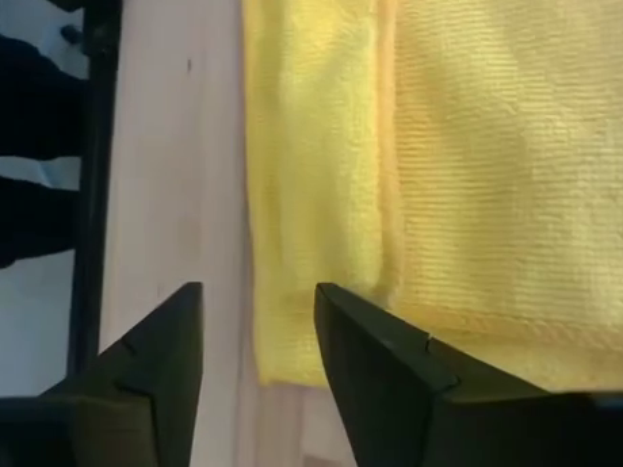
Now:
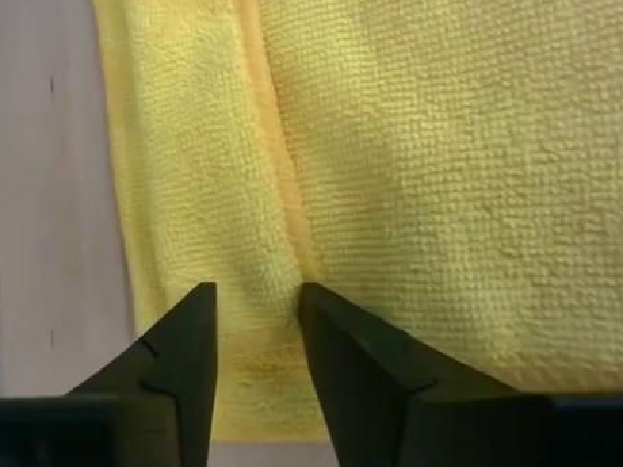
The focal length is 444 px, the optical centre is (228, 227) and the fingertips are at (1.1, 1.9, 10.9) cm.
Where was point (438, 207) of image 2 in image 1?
[566, 193]
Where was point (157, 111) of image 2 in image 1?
[293, 95]
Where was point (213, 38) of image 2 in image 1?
[351, 36]
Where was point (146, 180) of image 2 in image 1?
[278, 155]
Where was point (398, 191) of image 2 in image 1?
[528, 178]
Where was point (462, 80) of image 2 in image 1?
[598, 89]
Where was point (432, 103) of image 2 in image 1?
[567, 106]
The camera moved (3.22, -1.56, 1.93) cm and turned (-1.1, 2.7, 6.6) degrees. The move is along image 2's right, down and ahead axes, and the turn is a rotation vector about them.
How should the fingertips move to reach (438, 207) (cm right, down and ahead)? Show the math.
Match in image 1: (566, 193)
Lens distortion: small
Corrected for the turn = (566, 193) rotated by (1.1, -2.7, -6.6) degrees = (529, 149)
Disparity in x = 529 − 438 = 91 px
Pixels from centre = 529 − 228 = 301 px
Depth = (focal length × move right − pixels from centre × move ahead) / disparity = (444 × 3.22 − 301 × 1.93) / 91 = (1429.68 − 580.93) / 91 = 848.75 / 91 = 9.3 cm
Right of the camera = (x − centre x) × depth / focal length = (438 − 228) × 9.3 / 444 = 4.4 cm
Down from the camera = (y − centre y) × depth / focal length = (207 − 227) × 9.3 / 444 = -0.4 cm
From the fingertips = (right, down, depth) − fingertips = (4.4, -0.4, 9.3) − (1.1, 1.9, 10.9) = (3.3, -2.3, -1.6) cm
If I closed now, would that point be between the fingertips? no
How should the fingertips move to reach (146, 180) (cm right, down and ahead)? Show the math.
Match in image 1: (278, 155)
Lens distortion: small
Corrected for the turn = (278, 155) rotated by (1.1, -2.7, -6.6) degrees = (248, 142)
Disparity in x = 248 − 146 = 102 px
Pixels from centre = 248 − 228 = 20 px
Depth = (focal length × move right − pixels from centre × move ahead) / disparity = (444 × 3.22 − 20 × 1.93) / 102 = (1429.68 − 38.6) / 102 = 1391.08 / 102 = 13.6 cm
Right of the camera = (x − centre x) × depth / focal length = (146 − 228) × 13.6 / 444 = -2.5 cm
Down from the camera = (y − centre y) × depth / focal length = (180 − 227) × 13.6 / 444 = -1.4 cm
From the fingertips = (right, down, depth) − fingertips = (-2.5, -1.4, 13.6) − (1.1, 1.9, 10.9) = (-3.6, -3.3, 2.7) cm
If I closed now, would that point be between the fingertips? no
